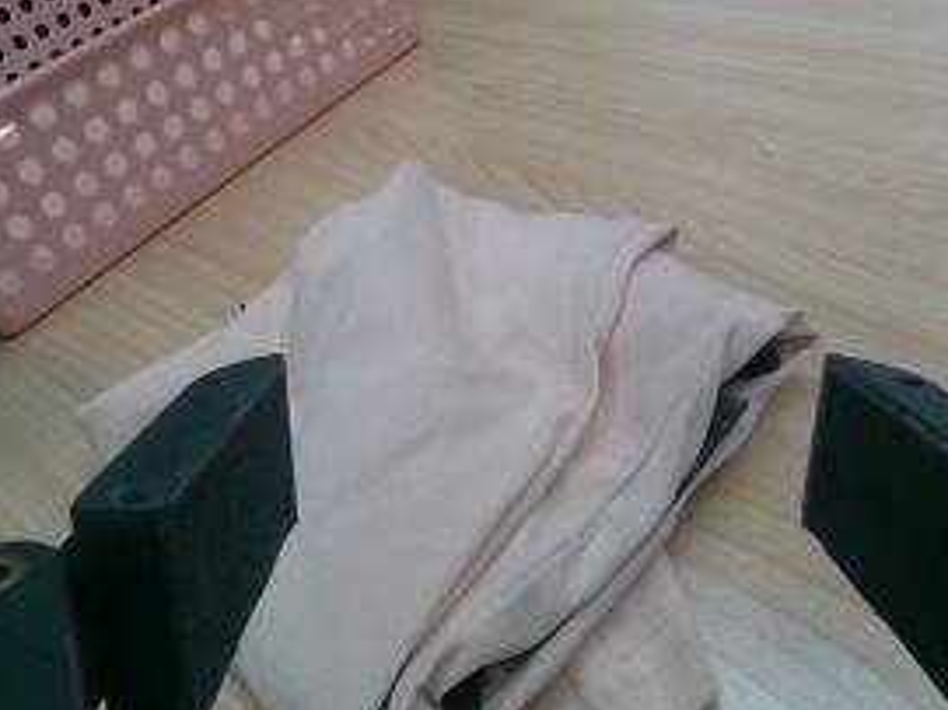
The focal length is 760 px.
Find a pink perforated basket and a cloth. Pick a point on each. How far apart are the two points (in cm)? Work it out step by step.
Pink perforated basket: at (19, 106), depth ≈ 26.9 cm
Cloth: at (508, 344), depth ≈ 21.5 cm
Difference across the image ≈ 19.3 cm
Depth difference = 26.9 − 21.5 = 5.4 cm
Total distance = √(difference across the image² + depth difference²) = √(19.3² + 5.4²) = 20.0 cm
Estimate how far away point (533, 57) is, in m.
0.40
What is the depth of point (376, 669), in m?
0.15
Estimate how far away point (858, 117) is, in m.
0.31
